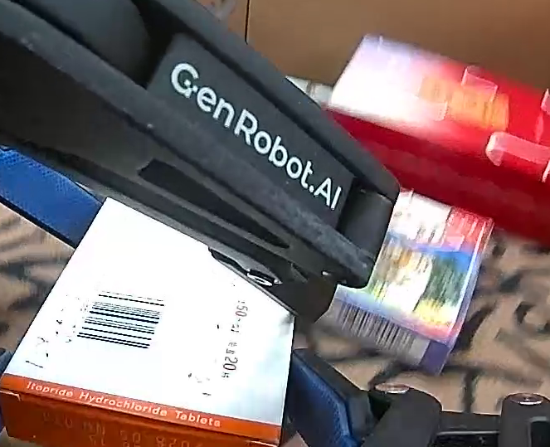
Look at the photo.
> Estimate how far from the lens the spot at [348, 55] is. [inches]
16.9 in.
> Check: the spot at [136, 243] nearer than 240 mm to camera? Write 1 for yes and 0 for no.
1
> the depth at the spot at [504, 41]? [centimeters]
39.3 cm.
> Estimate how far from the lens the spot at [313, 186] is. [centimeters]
9.8 cm.
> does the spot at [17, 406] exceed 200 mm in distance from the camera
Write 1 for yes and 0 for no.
0
